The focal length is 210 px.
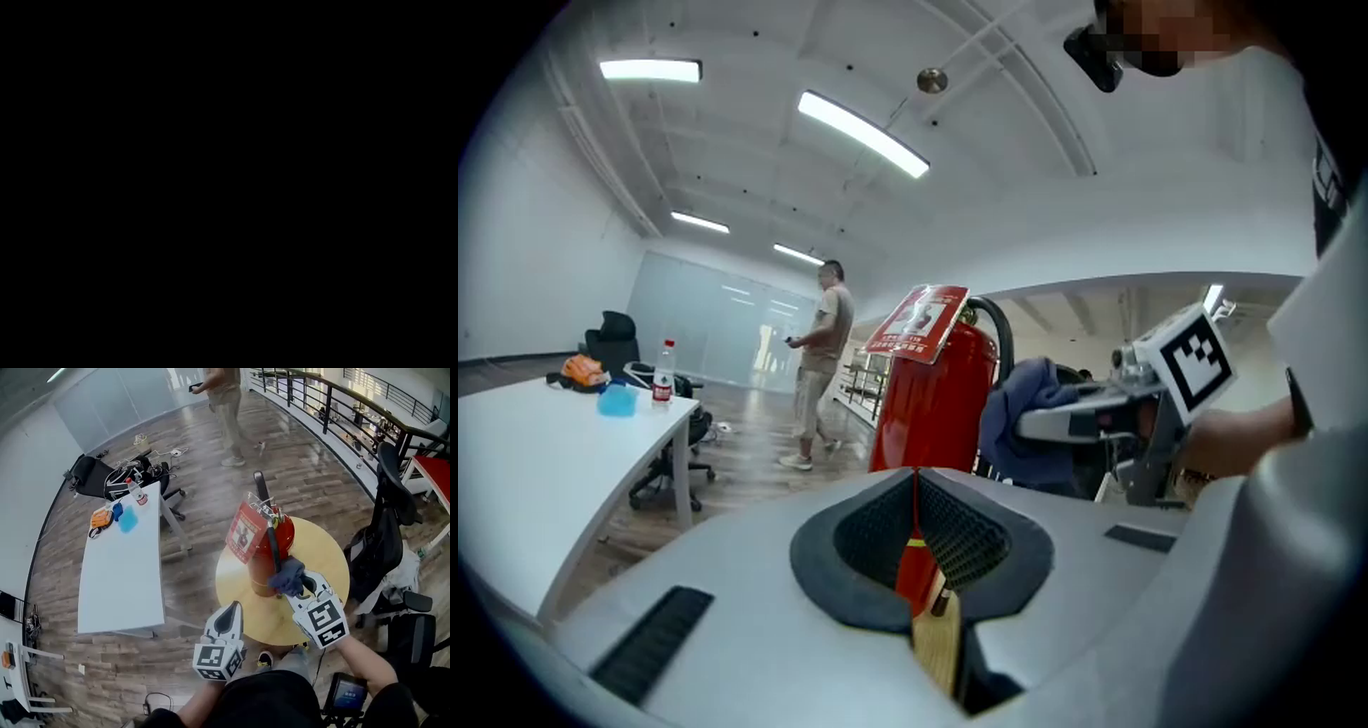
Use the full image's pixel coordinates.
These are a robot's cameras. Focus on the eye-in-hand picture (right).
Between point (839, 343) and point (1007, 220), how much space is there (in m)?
2.496

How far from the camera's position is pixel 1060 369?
0.565 metres

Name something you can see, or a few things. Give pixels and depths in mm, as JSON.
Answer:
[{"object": "extinguisher", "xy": [929, 404], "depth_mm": 218}]

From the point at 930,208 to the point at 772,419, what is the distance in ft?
13.624

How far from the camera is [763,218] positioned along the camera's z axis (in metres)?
3.500

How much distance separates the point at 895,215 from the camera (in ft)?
11.207

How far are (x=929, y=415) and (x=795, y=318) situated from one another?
5.544 meters

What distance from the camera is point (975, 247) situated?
267.8 centimetres

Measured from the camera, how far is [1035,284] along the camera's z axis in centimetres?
193.8

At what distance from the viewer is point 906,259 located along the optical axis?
4.096 m

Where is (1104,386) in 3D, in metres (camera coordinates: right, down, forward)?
(0.182, 0.022, 0.167)

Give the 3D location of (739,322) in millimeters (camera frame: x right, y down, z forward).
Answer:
(-3891, -921, 3937)

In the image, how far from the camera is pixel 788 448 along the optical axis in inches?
81.86

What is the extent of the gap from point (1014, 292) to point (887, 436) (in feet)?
7.955

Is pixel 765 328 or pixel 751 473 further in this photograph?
pixel 765 328

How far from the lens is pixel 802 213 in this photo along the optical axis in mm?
3576

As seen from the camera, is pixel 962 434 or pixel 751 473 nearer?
pixel 962 434

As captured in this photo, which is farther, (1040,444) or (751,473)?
(751,473)
